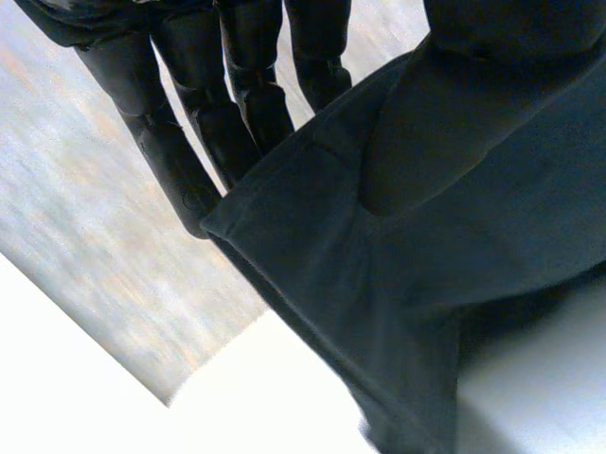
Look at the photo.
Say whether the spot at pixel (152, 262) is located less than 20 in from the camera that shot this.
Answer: No.
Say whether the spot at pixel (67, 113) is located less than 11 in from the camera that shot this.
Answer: No.
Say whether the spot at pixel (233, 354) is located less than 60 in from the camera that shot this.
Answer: Yes.
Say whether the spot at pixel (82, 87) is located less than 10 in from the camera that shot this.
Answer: No.
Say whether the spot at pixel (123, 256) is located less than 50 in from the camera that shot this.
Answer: Yes.
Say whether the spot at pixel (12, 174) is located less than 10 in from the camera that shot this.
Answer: No.
